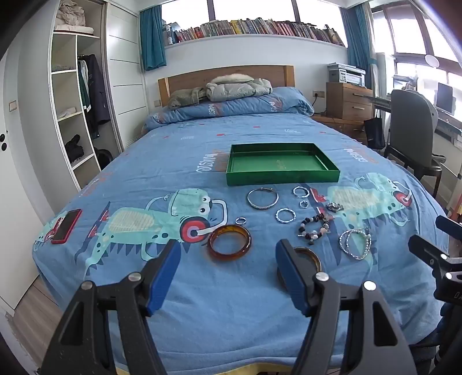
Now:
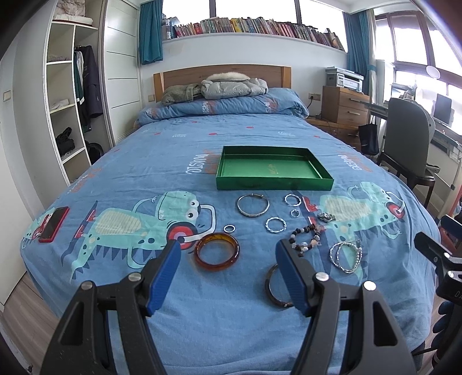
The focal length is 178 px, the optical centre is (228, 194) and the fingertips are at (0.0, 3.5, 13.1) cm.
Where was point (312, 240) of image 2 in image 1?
[322, 228]
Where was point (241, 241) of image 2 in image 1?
[252, 232]
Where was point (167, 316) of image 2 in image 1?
[180, 305]
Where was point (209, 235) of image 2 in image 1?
[221, 227]
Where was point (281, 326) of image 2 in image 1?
[295, 313]
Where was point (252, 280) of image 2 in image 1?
[265, 268]
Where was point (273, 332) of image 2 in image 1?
[287, 318]
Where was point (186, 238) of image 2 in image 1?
[199, 232]
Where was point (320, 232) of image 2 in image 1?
[329, 221]
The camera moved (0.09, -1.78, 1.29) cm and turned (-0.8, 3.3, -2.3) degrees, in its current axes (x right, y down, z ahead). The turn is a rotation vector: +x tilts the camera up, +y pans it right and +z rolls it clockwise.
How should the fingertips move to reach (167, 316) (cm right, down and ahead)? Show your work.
In image 1: (180, 305)
Lens distortion: too large to triangulate
Depth ≈ 19.1 cm
Right of the camera ≈ -8.5 cm
Down from the camera ≈ 16.9 cm
From the fingertips = (right, down, depth) − fingertips = (-8.5, 16.9, 19.1) − (0.0, 3.5, 13.1) = (-8.5, 13.4, 6.0) cm
Would the fingertips close on that exact spot? no
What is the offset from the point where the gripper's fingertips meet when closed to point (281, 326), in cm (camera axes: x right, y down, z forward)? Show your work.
In image 1: (295, 313)
Lens distortion: too large to triangulate
Depth ≈ 17.8 cm
Right of the camera ≈ 6.9 cm
Down from the camera ≈ 17.5 cm
From the fingertips = (right, down, depth) − fingertips = (6.9, 17.5, 17.8) − (0.0, 3.5, 13.1) = (6.9, 14.0, 4.7) cm
Would the fingertips close on that exact spot? no
